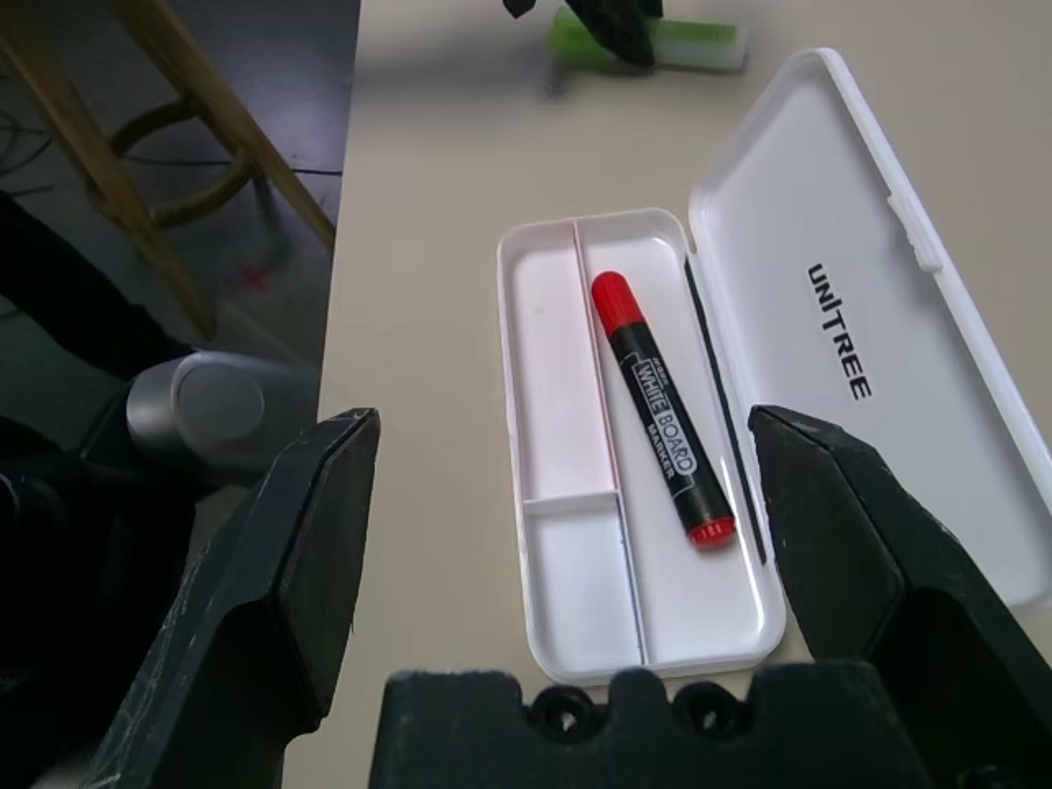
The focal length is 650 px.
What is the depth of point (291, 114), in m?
1.581
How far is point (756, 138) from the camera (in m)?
0.263
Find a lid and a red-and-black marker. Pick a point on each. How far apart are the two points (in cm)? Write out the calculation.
Lid: at (824, 278), depth ≈ 22.4 cm
Red-and-black marker: at (668, 410), depth ≈ 24.8 cm
Offset across the image ≈ 6.7 cm
Depth offset = 24.8 - 22.4 = 2.4 cm
Straight-line distance = √(offset across the image² + depth offset²) = √(6.7² + 2.4²) = 7.1 cm
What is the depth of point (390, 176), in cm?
34.9
